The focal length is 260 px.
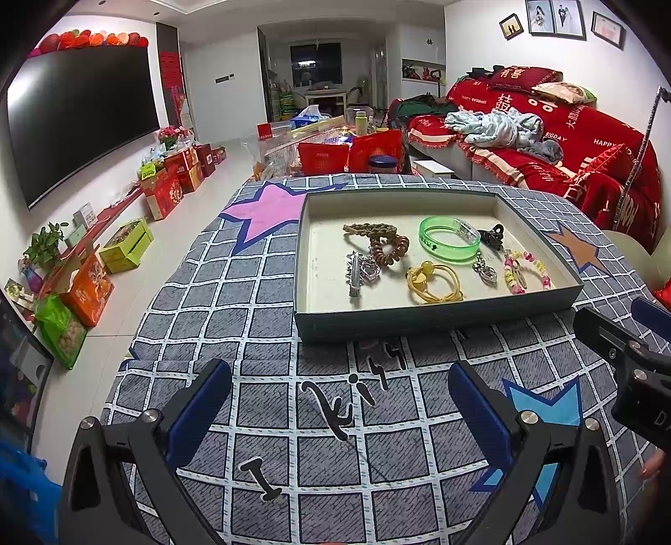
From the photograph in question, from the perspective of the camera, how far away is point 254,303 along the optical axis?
9.13 inches

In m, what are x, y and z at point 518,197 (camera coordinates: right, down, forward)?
(0.357, -0.178, 0.401)

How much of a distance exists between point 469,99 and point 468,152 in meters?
1.326

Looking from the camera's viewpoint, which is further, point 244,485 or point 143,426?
point 244,485

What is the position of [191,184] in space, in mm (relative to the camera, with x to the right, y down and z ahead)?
(-1406, -976, 2041)

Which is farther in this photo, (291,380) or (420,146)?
(420,146)

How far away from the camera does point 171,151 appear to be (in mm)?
1874

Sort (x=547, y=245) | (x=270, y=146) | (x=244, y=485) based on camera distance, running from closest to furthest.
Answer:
(x=244, y=485) < (x=547, y=245) < (x=270, y=146)

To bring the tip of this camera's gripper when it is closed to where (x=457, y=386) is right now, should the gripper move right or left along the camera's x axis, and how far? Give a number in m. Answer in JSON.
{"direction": "right", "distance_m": 0.046}

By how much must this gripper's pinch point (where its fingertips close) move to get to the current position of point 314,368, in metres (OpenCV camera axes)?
(-0.017, 0.024, 0.050)

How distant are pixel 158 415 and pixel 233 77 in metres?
5.055

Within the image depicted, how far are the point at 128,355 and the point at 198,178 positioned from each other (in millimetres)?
2607

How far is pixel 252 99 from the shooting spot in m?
3.441

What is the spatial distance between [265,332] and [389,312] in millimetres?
103

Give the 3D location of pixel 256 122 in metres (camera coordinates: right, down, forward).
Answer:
(-1.439, -2.892, 3.711)

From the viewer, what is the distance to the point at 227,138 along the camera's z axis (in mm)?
3760

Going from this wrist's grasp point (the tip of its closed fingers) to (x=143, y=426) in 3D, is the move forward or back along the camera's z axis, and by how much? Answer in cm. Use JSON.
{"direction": "back", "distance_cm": 8.0}

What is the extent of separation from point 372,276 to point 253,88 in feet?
15.850

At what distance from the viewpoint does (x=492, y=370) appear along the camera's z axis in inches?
6.56

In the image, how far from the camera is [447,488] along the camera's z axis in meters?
0.110

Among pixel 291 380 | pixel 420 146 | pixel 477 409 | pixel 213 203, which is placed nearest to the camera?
pixel 477 409

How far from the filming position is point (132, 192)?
4.892 feet

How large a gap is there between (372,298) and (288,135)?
33.71 inches

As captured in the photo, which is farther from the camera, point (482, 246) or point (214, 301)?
point (482, 246)

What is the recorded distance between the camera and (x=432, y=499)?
0.106 metres

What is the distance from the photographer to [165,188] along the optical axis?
5.568 feet

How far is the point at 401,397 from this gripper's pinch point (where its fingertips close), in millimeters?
66
